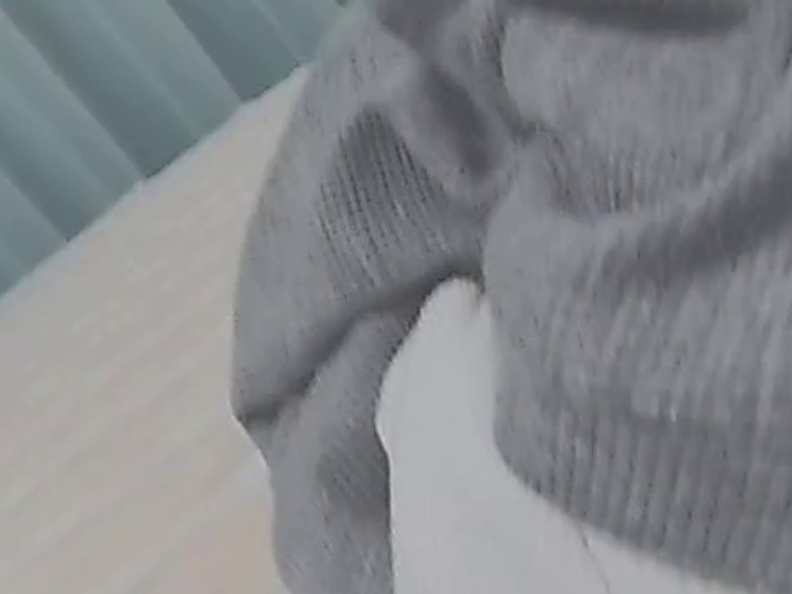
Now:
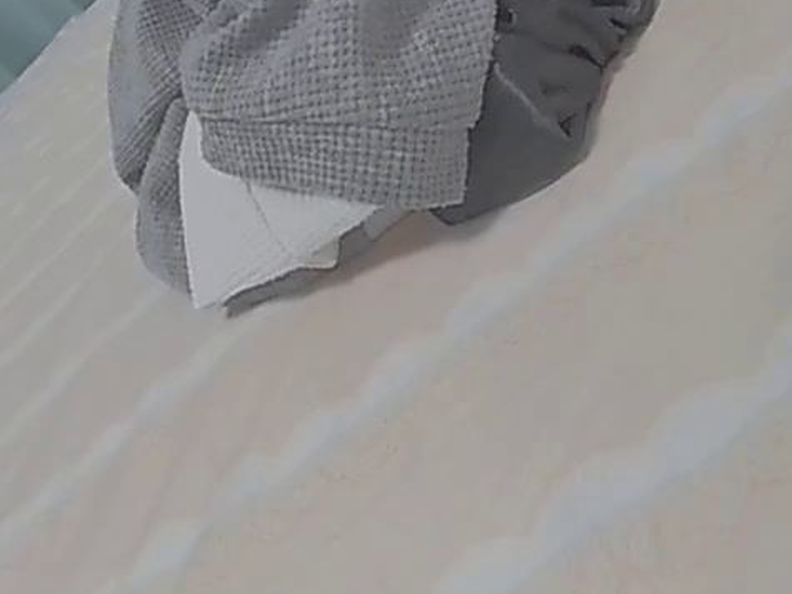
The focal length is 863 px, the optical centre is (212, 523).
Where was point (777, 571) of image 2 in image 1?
out of view
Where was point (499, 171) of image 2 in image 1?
out of view
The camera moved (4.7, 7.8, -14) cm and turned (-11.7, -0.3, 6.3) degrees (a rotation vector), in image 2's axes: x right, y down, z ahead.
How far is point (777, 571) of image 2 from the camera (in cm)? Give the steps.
Match in image 1: out of view, so can't triangulate
Depth ≈ 13.5 cm
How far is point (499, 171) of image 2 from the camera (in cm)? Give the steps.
Match in image 1: out of view, so can't triangulate
Depth ≈ 23.2 cm
